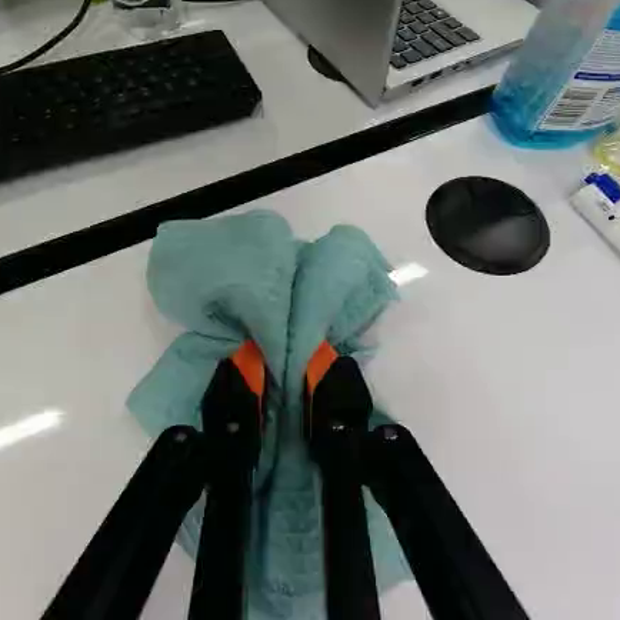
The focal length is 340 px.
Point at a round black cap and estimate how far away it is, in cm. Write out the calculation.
Pixel: (487, 225)
Endpoints: (426, 205), (549, 246)
Span in pixels = sqrt((549 - 426)**2 + (246 - 205)**2) = 130 px
Actual span ~ 9.3 cm
Depth = focal length * actual span / span in pixels = 340 * 9.3 / 130 = 24.3 cm
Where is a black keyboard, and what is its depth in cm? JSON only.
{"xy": [32, 122], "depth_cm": 26.0}
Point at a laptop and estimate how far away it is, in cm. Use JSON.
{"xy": [337, 7], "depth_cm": 27.4}
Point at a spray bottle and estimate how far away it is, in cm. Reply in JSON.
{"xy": [595, 42], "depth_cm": 20.9}
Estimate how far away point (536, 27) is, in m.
0.236
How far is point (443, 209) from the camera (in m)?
0.263
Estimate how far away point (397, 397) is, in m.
0.206
